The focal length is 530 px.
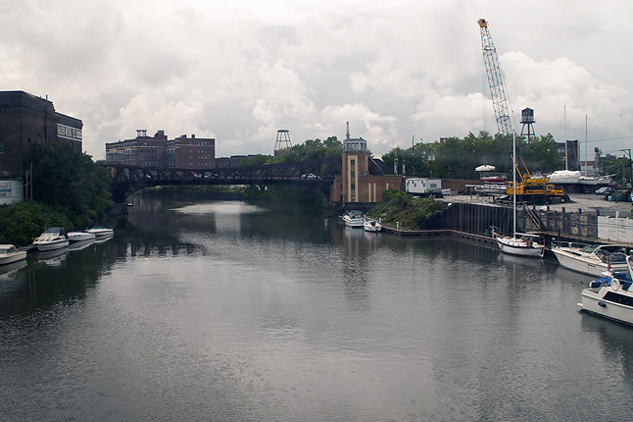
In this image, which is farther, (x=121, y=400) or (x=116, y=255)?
(x=116, y=255)

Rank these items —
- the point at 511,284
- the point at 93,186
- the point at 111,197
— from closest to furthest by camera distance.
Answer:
the point at 511,284
the point at 93,186
the point at 111,197

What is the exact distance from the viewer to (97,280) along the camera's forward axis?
2645 centimetres

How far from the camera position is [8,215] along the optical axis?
34.8m

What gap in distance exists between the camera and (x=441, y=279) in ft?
85.9

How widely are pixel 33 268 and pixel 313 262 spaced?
15824mm

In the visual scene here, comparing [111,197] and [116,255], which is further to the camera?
[111,197]

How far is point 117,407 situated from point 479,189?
4957 centimetres

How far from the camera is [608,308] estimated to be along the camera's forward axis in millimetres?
18237

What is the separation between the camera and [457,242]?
131 ft

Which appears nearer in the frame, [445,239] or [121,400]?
[121,400]

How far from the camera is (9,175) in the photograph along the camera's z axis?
41835 mm

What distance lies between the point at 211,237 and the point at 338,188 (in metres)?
27.2

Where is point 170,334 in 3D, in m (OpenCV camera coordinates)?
(-4.81, 4.06, 17.38)

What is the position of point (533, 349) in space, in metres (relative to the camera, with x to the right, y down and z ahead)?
(6.50, 4.15, 15.97)

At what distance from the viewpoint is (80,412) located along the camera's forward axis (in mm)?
11852

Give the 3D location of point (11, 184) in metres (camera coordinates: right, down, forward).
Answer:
(-23.48, -2.00, 39.97)

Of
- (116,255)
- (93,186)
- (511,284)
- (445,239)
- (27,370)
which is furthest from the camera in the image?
(93,186)

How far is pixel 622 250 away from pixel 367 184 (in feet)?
131

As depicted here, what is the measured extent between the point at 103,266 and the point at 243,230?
72.4 feet

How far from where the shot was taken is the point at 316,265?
30867mm

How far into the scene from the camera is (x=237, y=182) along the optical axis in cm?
7859

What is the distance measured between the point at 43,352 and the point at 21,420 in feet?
14.1
